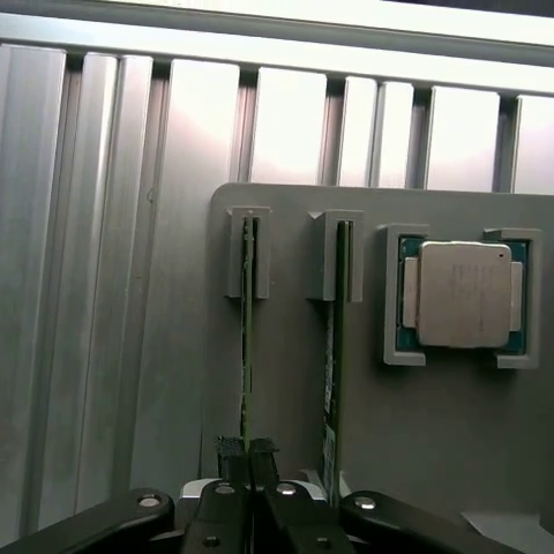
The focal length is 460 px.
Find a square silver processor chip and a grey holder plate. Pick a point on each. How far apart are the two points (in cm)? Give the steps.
Square silver processor chip: at (463, 276), depth ~ 18.4 cm
Grey holder plate: at (453, 435), depth ~ 19.8 cm
Difference across the image ~ 7.0 cm
Depth difference = 19.8 - 18.4 = 1.4 cm
Total distance = sqrt(difference across the image**2 + depth difference**2) = sqrt(7.0**2 + 1.4**2) = 7.1 cm
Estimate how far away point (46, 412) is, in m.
0.20
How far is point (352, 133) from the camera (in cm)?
20.6
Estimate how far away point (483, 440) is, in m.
0.20
